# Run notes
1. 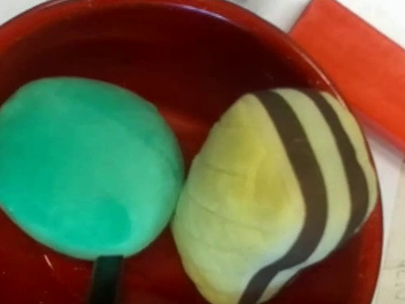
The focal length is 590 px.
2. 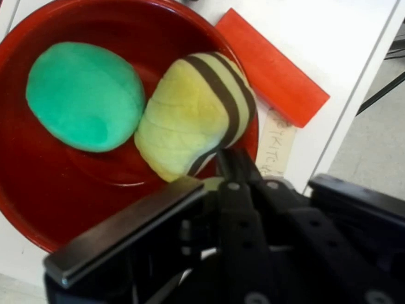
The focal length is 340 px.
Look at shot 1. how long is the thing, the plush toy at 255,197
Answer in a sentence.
Lengthwise, the plush toy at 255,197 comes in at around 7.1 cm.
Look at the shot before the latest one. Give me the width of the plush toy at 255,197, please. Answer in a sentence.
The width of the plush toy at 255,197 is 5.1 cm.
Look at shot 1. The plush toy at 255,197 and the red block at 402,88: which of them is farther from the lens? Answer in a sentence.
For the plush toy at 255,197 versus the red block at 402,88, the deeper object is the red block.
